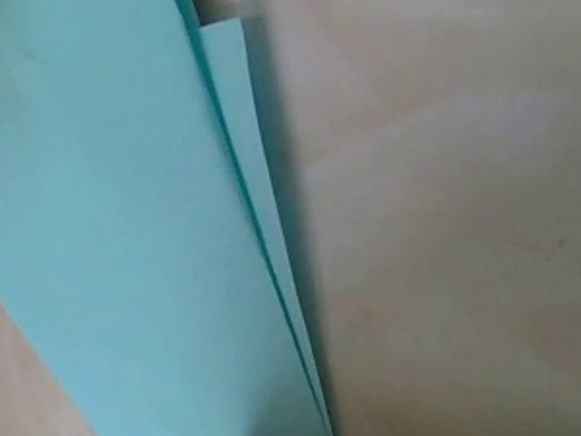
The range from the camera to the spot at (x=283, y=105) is 3.0 inches.
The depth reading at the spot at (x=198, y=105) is 3.2 inches.
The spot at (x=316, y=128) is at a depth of 2.9 inches.
